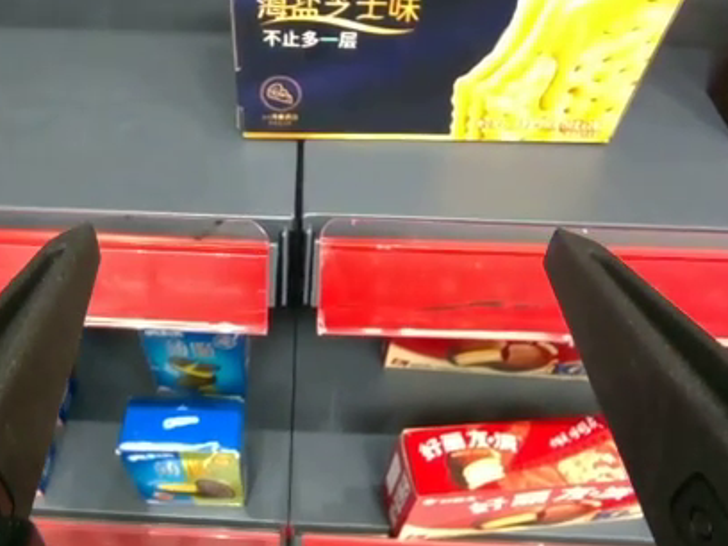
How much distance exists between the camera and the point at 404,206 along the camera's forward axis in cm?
23.9

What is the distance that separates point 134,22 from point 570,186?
24.2 cm

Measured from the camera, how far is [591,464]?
501 mm

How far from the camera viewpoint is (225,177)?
0.24 meters

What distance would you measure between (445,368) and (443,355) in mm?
22

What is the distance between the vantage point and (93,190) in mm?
230

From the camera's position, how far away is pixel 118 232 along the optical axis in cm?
22.6

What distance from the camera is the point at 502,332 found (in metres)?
0.25

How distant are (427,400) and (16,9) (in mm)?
506

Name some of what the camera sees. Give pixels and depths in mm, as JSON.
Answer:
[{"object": "navy biscuit box", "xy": [457, 41], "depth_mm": 231}]

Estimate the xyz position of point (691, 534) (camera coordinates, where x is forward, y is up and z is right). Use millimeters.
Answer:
(88, -36, 45)

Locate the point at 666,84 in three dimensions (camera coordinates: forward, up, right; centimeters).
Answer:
(30.9, 9.4, 14.8)

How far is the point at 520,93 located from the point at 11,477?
234 mm

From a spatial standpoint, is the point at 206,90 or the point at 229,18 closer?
the point at 206,90

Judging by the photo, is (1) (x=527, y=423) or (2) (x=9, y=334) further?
(1) (x=527, y=423)

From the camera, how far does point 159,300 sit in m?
0.24

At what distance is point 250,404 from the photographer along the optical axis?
607 mm

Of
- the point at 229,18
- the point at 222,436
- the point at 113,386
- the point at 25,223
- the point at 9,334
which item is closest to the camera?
the point at 9,334
